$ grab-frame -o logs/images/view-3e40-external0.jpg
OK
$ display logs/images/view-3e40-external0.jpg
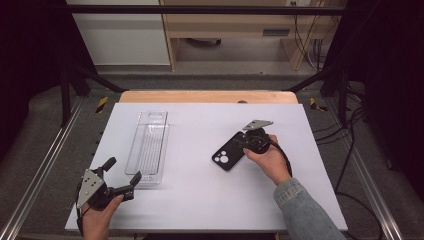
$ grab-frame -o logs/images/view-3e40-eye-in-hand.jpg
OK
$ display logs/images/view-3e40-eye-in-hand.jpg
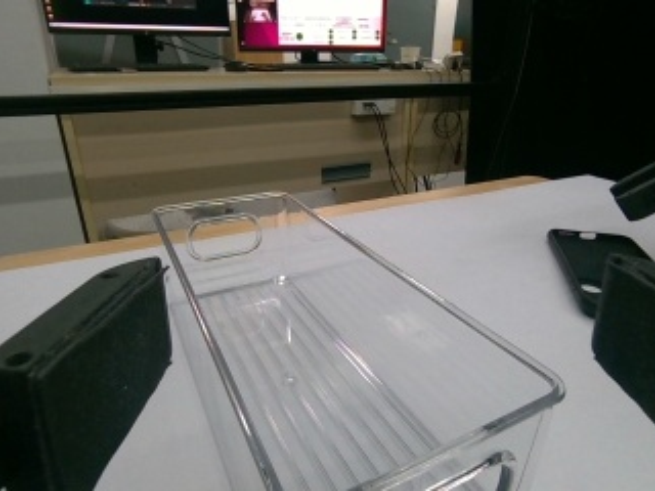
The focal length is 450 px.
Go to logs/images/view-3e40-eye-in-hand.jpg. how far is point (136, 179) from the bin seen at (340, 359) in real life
~129 cm
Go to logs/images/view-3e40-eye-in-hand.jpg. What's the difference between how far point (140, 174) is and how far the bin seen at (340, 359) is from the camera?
~110 cm
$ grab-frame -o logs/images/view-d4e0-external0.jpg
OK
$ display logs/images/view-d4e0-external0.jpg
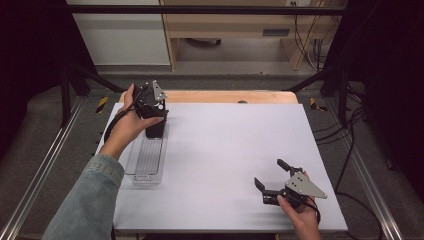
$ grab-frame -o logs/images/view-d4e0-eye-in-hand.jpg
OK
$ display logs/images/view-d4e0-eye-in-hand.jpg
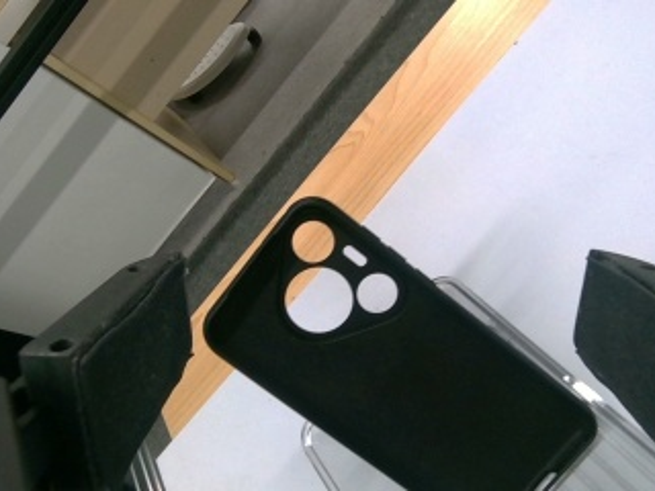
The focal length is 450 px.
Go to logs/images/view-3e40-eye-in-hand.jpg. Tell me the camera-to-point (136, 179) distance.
~138 cm
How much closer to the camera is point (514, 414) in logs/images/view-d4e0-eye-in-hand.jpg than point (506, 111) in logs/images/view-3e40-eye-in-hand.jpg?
124 cm
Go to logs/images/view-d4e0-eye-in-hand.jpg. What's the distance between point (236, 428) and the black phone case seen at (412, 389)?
~17 cm
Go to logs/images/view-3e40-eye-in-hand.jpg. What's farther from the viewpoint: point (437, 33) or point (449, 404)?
point (437, 33)
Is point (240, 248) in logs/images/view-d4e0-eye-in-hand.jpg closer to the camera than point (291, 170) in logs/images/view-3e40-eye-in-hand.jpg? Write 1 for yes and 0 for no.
1
